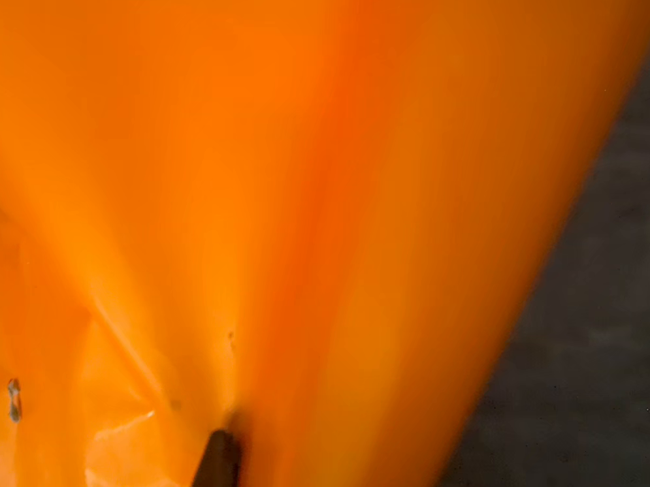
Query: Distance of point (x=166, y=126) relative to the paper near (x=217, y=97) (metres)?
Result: 0.013 metres.
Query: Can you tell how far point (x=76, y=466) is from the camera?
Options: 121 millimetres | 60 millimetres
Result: 121 millimetres
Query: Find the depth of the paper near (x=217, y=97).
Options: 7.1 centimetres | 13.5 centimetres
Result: 7.1 centimetres
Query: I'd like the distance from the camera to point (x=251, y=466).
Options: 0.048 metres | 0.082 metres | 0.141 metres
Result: 0.082 metres
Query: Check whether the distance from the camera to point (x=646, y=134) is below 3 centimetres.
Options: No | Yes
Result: No
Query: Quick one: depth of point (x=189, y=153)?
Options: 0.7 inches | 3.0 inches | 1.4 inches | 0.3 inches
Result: 3.0 inches
